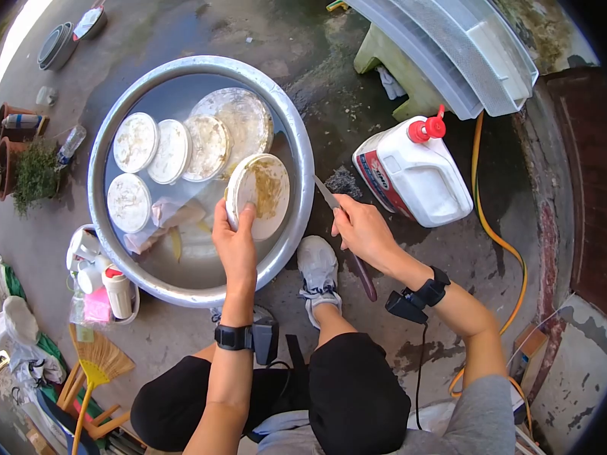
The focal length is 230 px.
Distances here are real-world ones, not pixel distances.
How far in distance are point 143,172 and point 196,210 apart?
0.17 meters

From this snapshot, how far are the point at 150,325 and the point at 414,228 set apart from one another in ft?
3.02

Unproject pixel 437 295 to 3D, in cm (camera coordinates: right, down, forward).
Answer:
(18.3, 8.9, 26.8)

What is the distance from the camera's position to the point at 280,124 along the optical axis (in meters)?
0.42

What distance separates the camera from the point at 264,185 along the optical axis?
0.37 meters

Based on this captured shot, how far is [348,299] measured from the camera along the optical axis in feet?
2.08

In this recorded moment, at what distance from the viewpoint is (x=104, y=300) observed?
0.48 metres

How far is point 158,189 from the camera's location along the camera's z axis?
1.469 ft

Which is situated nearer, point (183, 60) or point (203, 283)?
point (183, 60)

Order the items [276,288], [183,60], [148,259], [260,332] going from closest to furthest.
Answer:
[260,332], [183,60], [148,259], [276,288]

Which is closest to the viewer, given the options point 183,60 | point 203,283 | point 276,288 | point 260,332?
point 260,332

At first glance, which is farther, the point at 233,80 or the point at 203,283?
the point at 203,283

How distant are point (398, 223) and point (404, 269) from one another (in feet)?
1.06

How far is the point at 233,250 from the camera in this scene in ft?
1.00

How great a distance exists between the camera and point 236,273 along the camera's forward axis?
30.1 cm

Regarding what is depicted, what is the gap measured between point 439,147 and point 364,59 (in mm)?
305

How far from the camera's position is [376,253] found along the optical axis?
0.30 meters

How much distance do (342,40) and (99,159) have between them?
71.0 centimetres

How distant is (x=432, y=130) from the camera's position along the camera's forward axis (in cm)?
25.3

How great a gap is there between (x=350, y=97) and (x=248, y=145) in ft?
0.98

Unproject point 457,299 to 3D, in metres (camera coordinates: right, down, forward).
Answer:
(0.218, 0.097, 0.262)

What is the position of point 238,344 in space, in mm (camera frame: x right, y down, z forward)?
(-89, 164, 288)

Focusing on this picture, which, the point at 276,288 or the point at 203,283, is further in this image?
the point at 276,288
